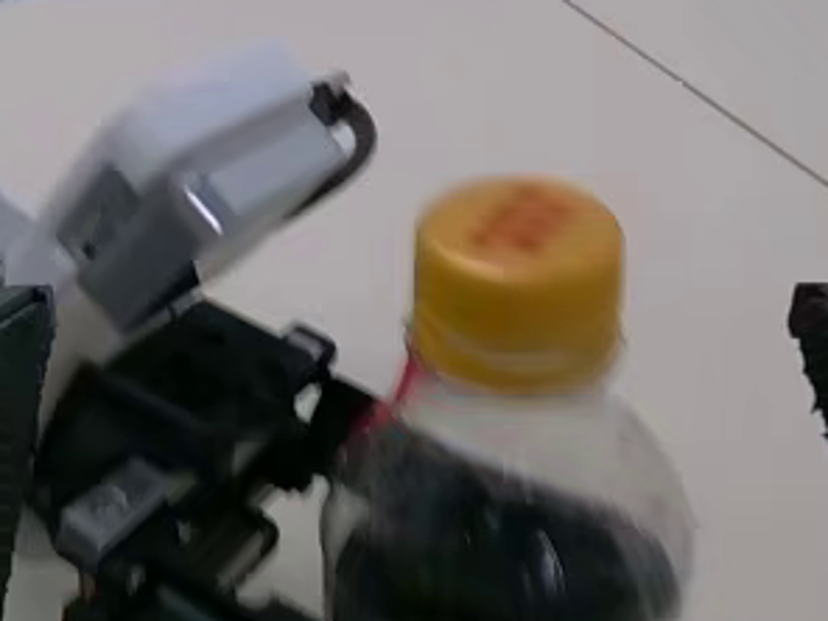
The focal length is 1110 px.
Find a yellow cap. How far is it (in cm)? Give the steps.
Position in the image: (521, 255)
Opposite edges: (414, 281), (621, 288)
Size in the image = √((621 − 414)² + (288 − 281)²) = 207 px
Actual size ≈ 3.0 cm
Depth = focal length × actual size / size in the image = 1110 × 3.0 / 207 = 16.1 cm
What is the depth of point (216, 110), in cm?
18.5
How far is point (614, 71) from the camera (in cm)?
56.2
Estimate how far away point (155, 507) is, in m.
0.213
